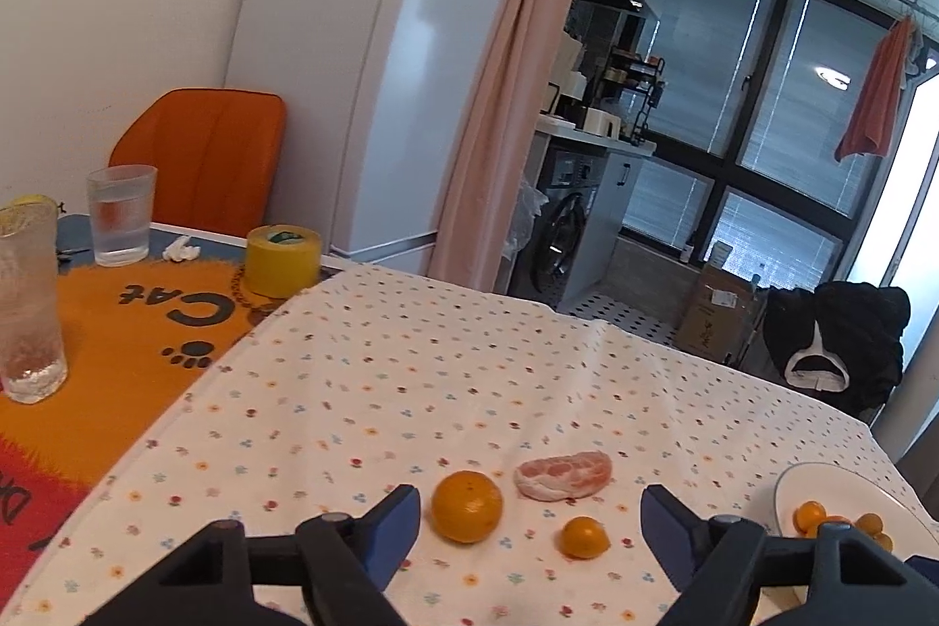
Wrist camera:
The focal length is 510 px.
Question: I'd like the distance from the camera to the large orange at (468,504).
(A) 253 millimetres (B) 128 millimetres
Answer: (A) 253 millimetres

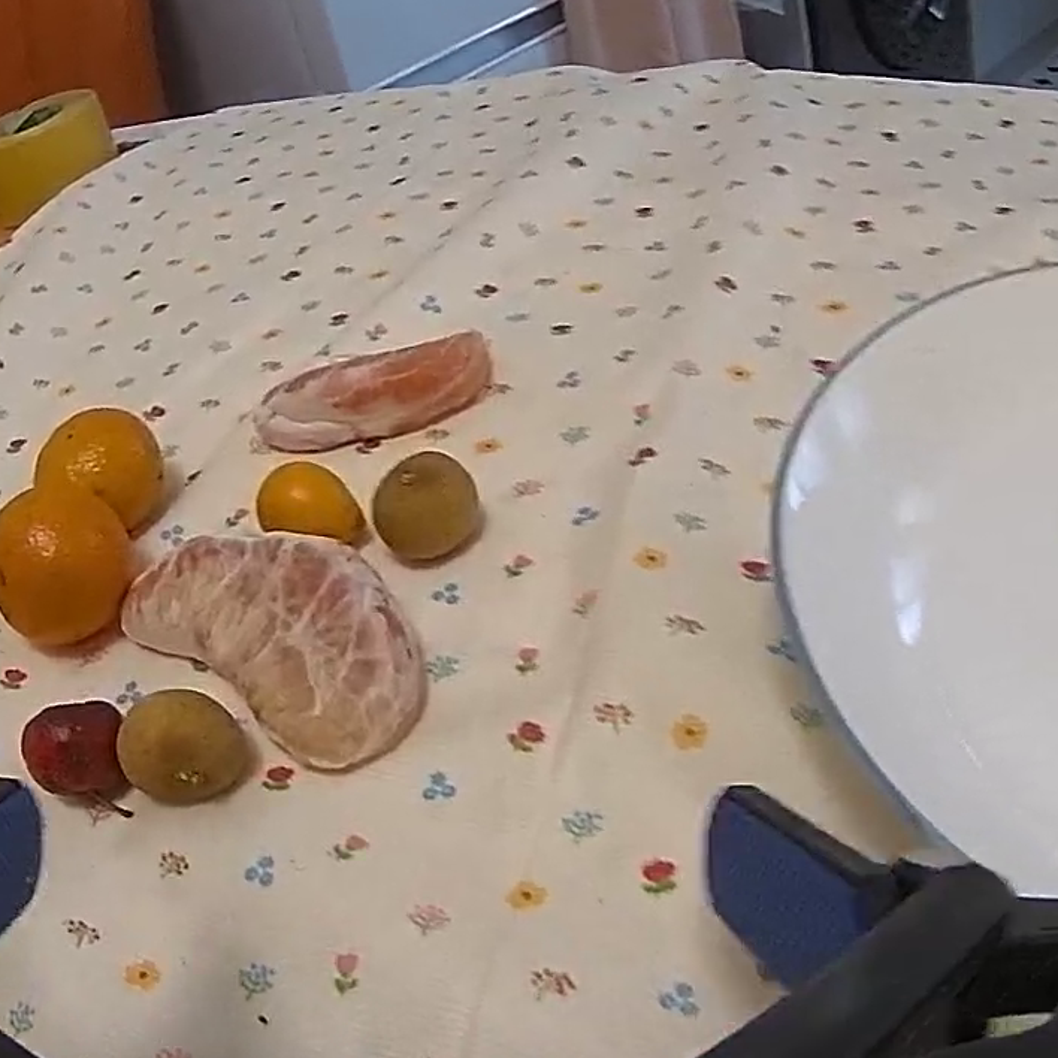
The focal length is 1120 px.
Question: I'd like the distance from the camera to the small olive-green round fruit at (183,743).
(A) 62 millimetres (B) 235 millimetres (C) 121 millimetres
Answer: (B) 235 millimetres

